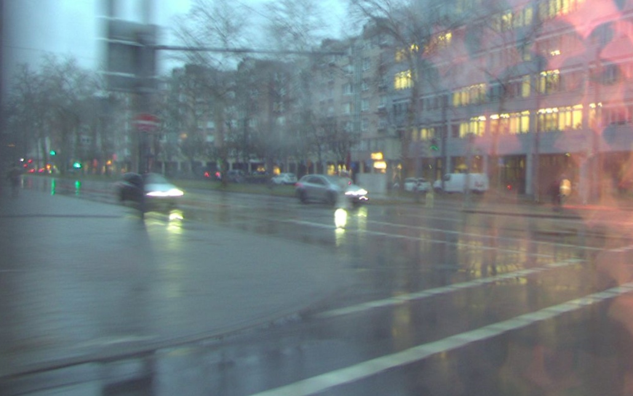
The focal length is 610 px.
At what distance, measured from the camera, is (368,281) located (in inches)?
371

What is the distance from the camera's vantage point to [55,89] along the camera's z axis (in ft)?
248

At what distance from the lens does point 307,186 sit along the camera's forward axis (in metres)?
31.6

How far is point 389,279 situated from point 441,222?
36.3 ft

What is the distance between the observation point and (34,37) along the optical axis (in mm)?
5535

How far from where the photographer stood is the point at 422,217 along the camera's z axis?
842 inches

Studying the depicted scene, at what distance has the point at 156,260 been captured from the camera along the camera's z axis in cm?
1051

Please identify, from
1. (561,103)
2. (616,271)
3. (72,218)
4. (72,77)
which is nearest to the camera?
(616,271)

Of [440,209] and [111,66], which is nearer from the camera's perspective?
[111,66]

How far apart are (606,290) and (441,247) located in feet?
16.5

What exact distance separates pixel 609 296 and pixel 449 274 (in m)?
2.59

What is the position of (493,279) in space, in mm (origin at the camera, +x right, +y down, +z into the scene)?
(2735, 1220, 9588)

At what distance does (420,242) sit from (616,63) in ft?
135

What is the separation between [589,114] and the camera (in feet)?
166

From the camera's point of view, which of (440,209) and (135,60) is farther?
(440,209)

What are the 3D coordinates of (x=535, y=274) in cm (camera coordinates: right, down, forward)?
(363, 122, 1026)

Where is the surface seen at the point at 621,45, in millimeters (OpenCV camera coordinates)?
(23612, -11381, 47748)

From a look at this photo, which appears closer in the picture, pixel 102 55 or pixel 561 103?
pixel 102 55

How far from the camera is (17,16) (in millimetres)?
5282

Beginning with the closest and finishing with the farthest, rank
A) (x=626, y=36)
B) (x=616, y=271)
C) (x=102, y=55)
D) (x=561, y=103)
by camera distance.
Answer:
(x=616, y=271), (x=102, y=55), (x=626, y=36), (x=561, y=103)

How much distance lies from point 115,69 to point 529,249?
1372cm

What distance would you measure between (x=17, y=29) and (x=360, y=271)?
6611mm

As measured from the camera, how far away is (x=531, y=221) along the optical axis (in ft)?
70.6
